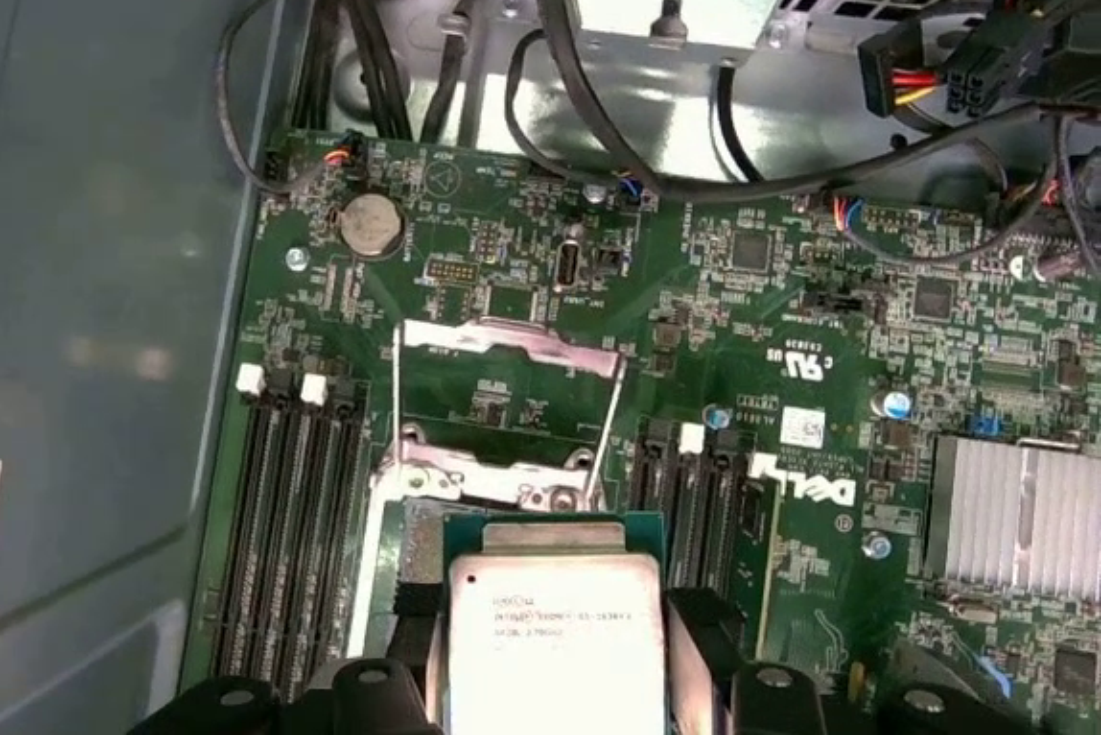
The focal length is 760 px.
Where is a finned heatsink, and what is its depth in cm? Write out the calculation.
Pixel: (1015, 515)
Endpoints: (1010, 588), (1030, 447)
Size in pixels = √((1030 − 1010)² + (588 − 447)²) = 142 px
True size ≈ 4.2 cm
Distance = focal length × true size ÷ size in pixels = 760 × 4.2 ÷ 142 = 22.5 cm
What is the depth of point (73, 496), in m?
0.18
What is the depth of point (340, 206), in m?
0.25
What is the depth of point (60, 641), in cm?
17.9
